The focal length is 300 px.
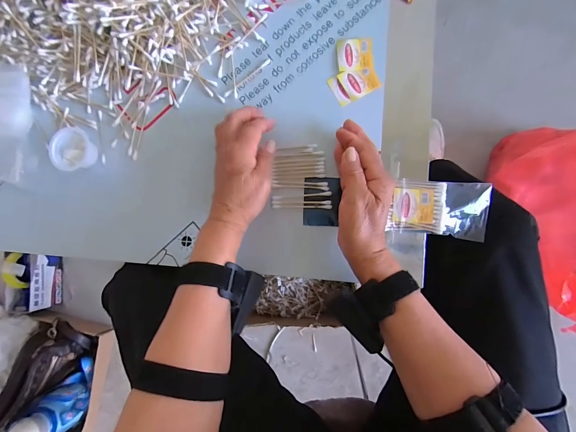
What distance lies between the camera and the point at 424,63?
1.182 ft

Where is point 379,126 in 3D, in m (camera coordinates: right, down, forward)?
(0.112, -0.110, 0.364)

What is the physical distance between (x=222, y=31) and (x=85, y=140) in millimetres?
228

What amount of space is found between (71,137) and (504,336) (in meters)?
0.553

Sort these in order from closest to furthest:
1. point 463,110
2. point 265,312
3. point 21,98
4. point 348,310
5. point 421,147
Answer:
point 348,310
point 421,147
point 21,98
point 265,312
point 463,110

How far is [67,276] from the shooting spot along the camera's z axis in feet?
2.959

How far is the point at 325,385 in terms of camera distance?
78.2 centimetres

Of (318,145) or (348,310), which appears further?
(318,145)

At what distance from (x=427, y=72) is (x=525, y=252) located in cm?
23.5

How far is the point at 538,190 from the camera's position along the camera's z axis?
1.963 feet

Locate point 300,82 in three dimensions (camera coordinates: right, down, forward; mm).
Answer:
(17, -170, 378)

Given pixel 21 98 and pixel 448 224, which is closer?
pixel 448 224

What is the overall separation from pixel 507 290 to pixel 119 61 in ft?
1.746

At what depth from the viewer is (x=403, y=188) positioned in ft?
1.130

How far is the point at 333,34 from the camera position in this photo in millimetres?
375

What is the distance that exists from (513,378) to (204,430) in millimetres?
290

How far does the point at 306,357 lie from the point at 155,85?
2.382 feet

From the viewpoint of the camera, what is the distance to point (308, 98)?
0.377m

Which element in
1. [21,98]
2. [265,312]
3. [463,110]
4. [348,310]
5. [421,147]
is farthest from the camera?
[463,110]

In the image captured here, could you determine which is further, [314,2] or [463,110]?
[463,110]

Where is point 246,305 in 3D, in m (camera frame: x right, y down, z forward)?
(-0.046, 0.099, 0.329)

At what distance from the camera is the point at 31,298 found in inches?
31.26

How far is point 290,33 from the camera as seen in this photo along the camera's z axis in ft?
1.250
